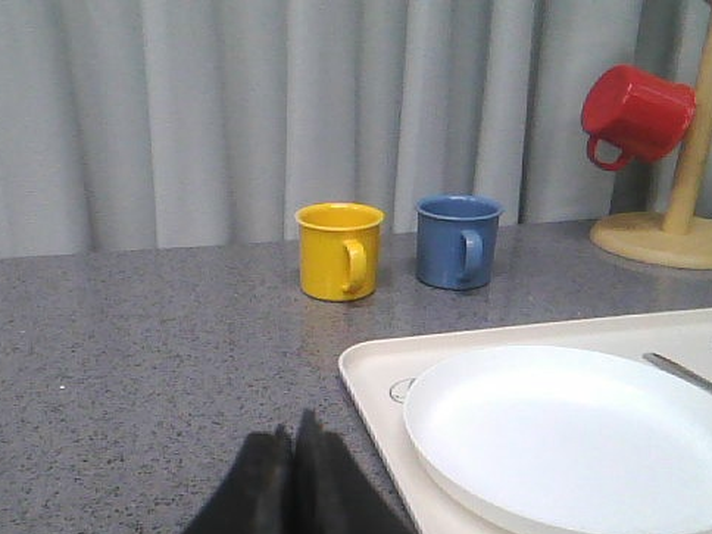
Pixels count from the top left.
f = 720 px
If the robot picked up the round white plate @ <587, 452> and set it down at the red mug, would the object move farther from the camera or closer to the camera?
Farther
For the wooden mug tree to reach the round white plate @ <587, 452>, which depth direction relative to the camera is needed: farther or closer?
Closer
Is the red mug broader than 200 millimeters? (Y/N)
N
Is the round white plate @ <587, 452> down or up from the wooden mug tree as it appears in the image?
Down
As the frame is displayed, does the round white plate @ <587, 452> sit down or up from the red mug?
Down
